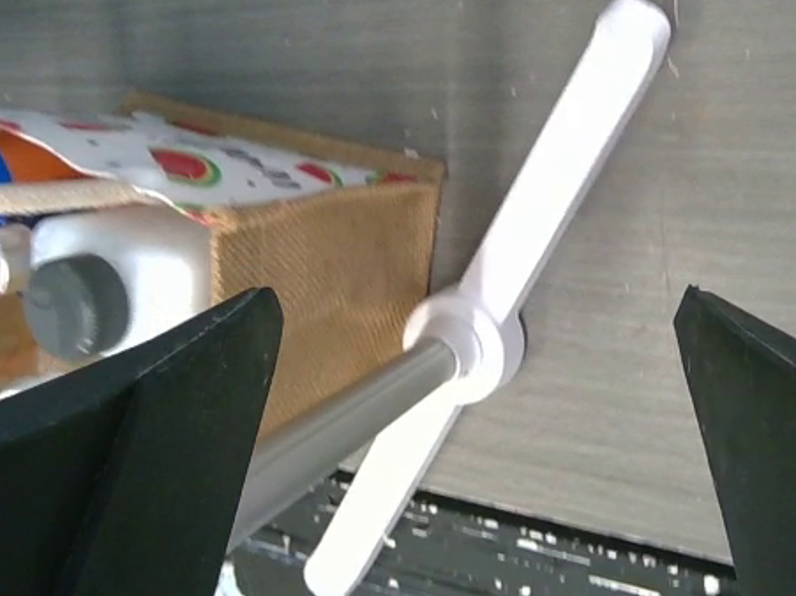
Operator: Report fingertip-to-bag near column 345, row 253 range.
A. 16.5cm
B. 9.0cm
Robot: A
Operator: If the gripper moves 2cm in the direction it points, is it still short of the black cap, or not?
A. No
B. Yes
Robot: B
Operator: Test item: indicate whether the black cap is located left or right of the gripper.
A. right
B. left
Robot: B
